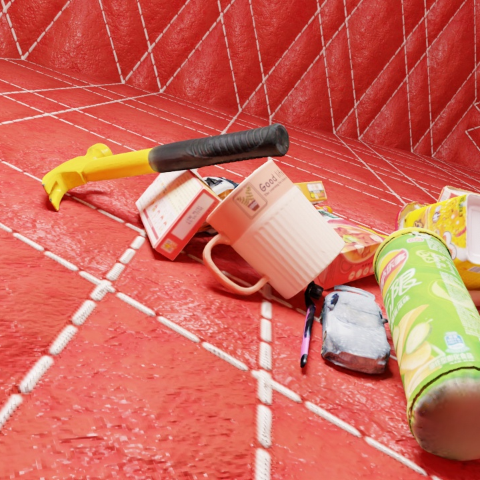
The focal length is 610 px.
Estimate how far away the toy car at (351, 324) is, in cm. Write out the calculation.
Opposite edges: (356, 287), (356, 371)
Real span: about 7.0 cm
Span in pixels = 371 - 287 = 84 px
Depth = focal length * real span / span in pixels = 610 * 7.0 / 84 = 50.8 cm
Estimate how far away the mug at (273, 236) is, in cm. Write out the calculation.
Opposite edges: (225, 197), (306, 287)
Real span: about 11.2 cm
Span in pixels = sqrt((306 - 225)^2 + (287 - 197)^2) = 121 px
Depth = focal length * real span / span in pixels = 610 * 11.2 / 121 = 56.5 cm
